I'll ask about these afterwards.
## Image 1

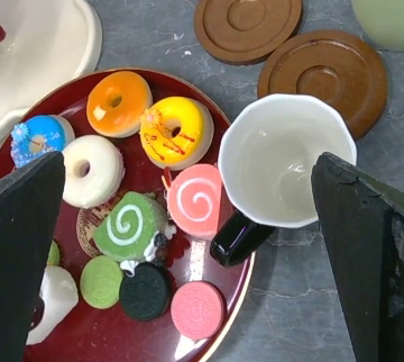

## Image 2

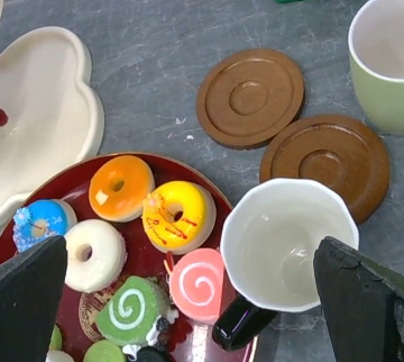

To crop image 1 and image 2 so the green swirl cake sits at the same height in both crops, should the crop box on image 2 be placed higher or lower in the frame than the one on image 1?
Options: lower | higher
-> lower
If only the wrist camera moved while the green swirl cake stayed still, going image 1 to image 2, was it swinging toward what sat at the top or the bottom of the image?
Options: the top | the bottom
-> the top
